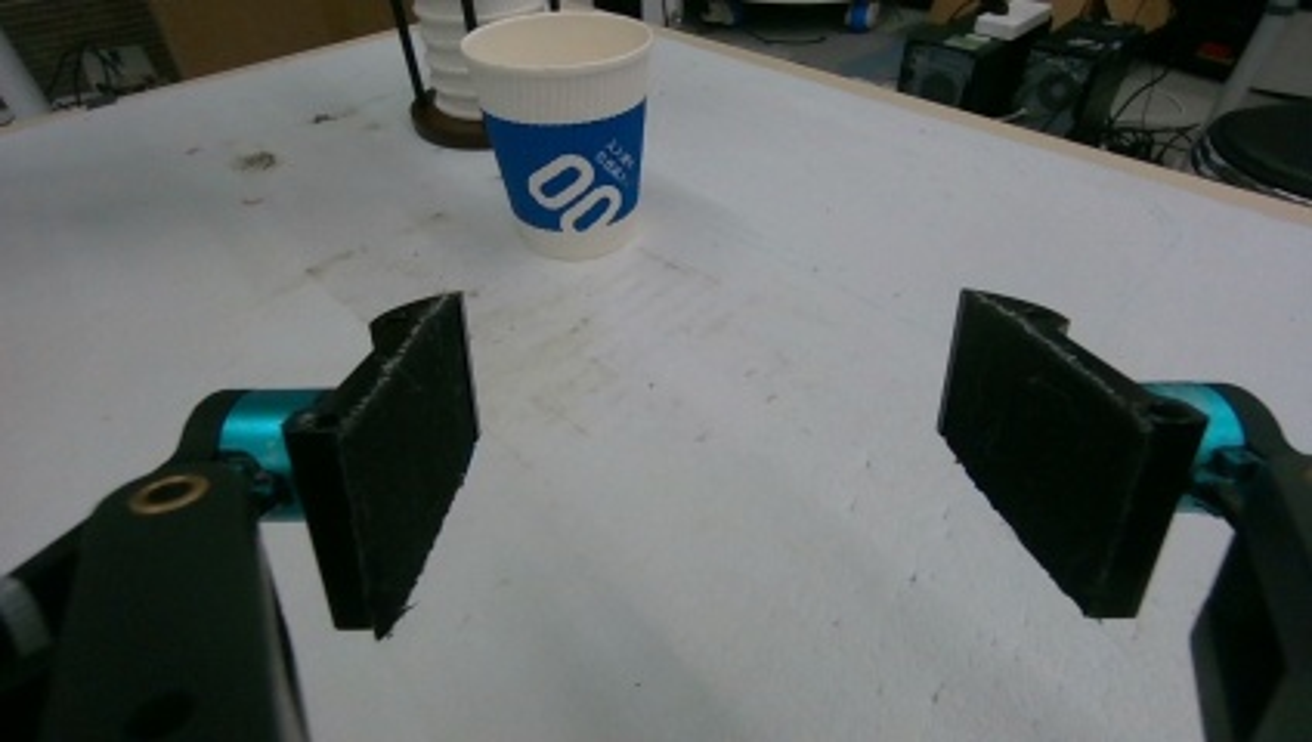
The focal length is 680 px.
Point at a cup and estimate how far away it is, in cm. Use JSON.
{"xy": [567, 81], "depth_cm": 25.6}
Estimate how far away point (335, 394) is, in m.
0.077
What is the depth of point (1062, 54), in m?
1.437
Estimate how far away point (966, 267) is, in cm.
30.7
